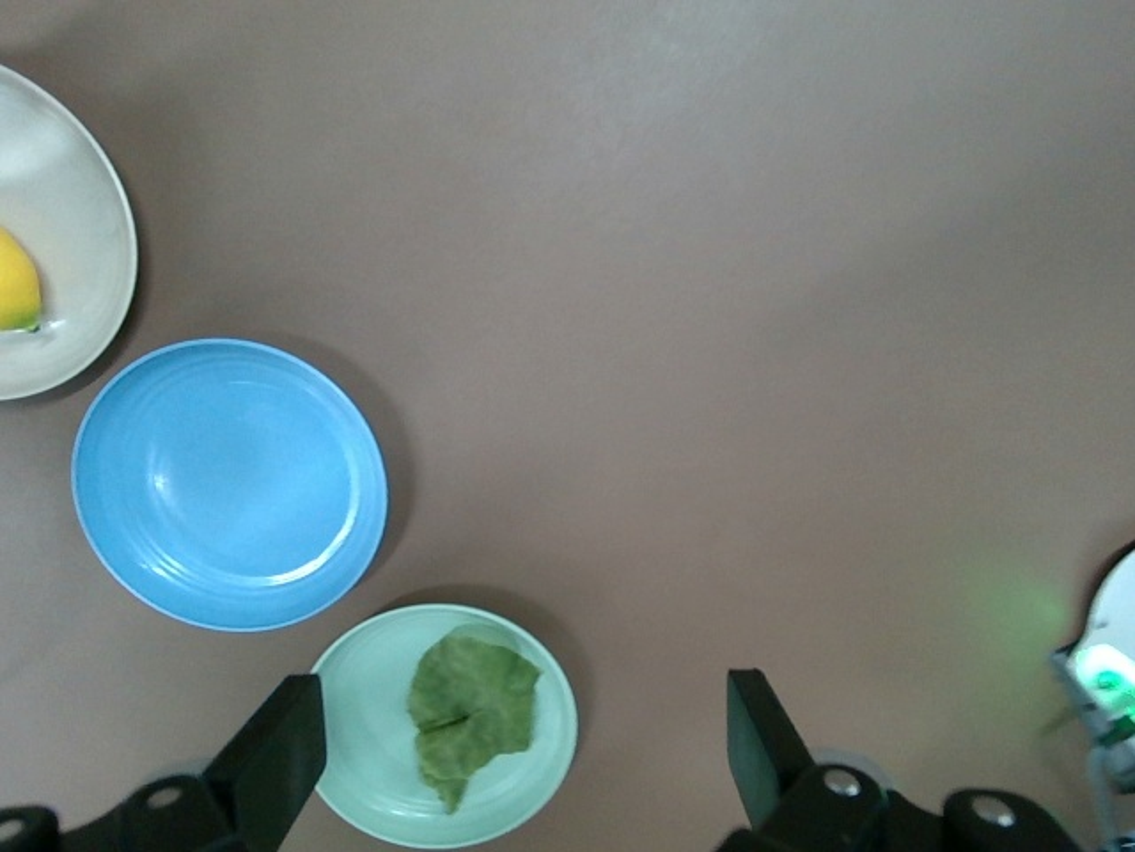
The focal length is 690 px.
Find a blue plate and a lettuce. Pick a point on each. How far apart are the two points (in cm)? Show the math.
Blue plate: at (231, 480), depth ≈ 45.5 cm
Lettuce: at (470, 703), depth ≈ 49.4 cm
Difference in the image plane ≈ 22.5 cm
Depth difference = 49.4 - 45.5 = 3.9 cm
Distance = sqrt(difference in the image plane^2 + depth difference^2) = sqrt(22.5^2 + 3.9^2) = 22.8 cm
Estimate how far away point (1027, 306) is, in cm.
47.5
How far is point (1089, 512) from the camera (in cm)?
51.6
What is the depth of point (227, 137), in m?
0.42
